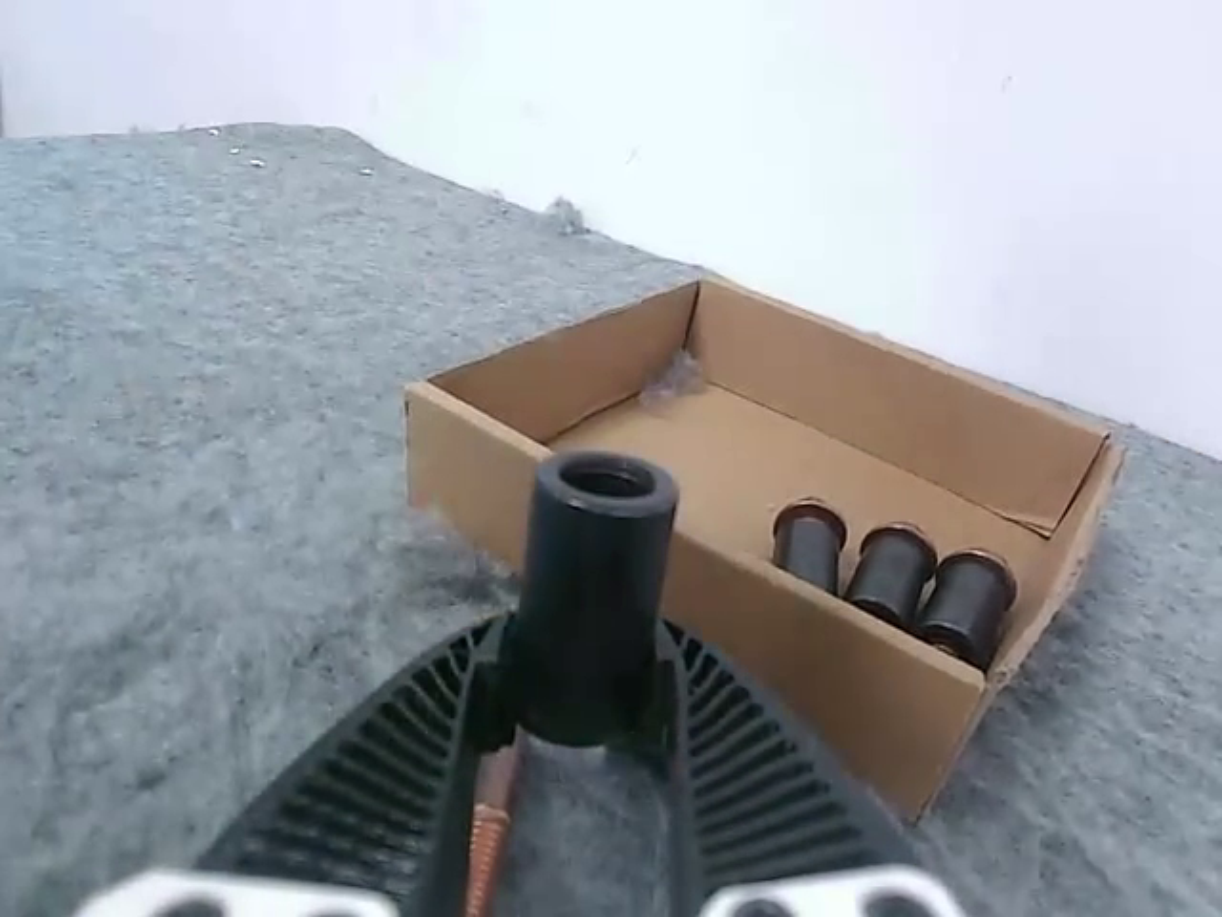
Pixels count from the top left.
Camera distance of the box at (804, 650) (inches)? 6.8in
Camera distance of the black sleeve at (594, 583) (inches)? 3.9in
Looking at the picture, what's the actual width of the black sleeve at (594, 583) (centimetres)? 1.7cm
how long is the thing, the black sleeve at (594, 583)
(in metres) 0.037m
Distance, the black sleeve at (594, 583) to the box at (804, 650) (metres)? 0.087m
